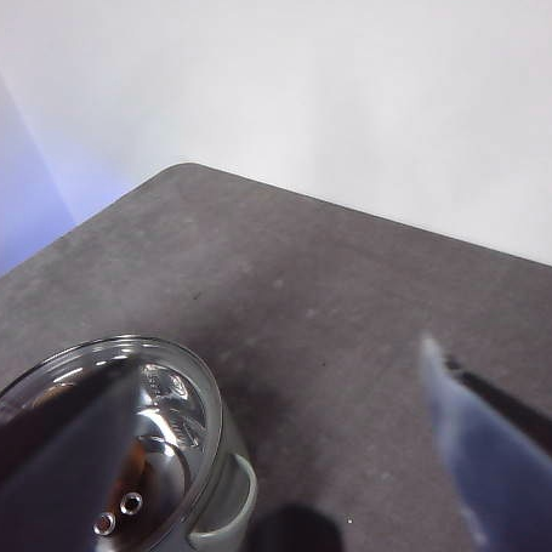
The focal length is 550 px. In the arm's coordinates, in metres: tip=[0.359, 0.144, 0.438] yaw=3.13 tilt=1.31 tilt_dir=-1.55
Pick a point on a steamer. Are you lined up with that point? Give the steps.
Steamer: at (174, 394)
Where the gripper would land if lowered straight down: below the image
Offset right in the image ≈ -0.141 m
Offset up in the image ≈ 0.267 m
Image right, in the arm's axes = (cos(yaw), sin(yaw)) = (cos(3.13), sin(3.13)) = (-1.000, 0.012)
Image up, in the arm's axes = (-sin(yaw), cos(yaw)) = (-0.012, -1.000)
Move = offset right × image right + offset up × image up = -0.141 × (-1.000, 0.012) + 0.267 × (-0.012, -1.000) = (0.138, -0.269) m
Target = tip + move = (0.359, 0.144) + (0.138, -0.269) = (0.497, -0.125) m
Distance to move = √(0.138² + (-0.269)²) = 0.302 m
Lined up (within 0.02 m)? 0.302 ≥ 0.02, so no
